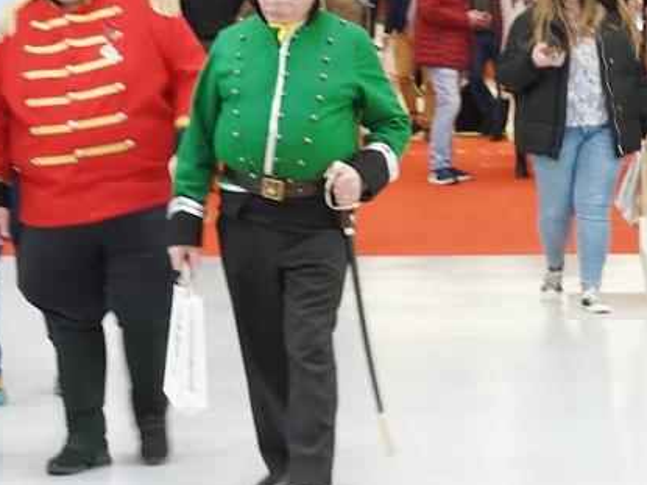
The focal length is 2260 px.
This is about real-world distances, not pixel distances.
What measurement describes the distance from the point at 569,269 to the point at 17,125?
15.3 feet

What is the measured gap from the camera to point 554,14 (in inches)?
336

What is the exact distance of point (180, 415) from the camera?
6900mm

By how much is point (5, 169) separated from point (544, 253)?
392cm

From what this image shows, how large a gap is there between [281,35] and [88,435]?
4.28ft

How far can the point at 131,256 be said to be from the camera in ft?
19.3

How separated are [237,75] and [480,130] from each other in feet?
36.4

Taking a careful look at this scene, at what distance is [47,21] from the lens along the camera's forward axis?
5794 millimetres

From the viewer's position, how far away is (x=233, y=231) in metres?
5.48

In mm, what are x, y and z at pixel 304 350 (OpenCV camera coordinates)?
(-43, 254, 5410)

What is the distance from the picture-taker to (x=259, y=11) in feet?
18.1

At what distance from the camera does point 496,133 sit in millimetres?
15625

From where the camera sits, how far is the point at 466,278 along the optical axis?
32.2 ft

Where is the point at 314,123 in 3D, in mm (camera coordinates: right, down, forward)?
(-22, -279, 5340)

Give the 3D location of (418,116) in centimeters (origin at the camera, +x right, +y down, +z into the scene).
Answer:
(70, -93, 1674)

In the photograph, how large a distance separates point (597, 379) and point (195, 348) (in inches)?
81.7

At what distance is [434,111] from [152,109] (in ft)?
25.4

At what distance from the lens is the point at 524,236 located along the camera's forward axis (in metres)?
11.2
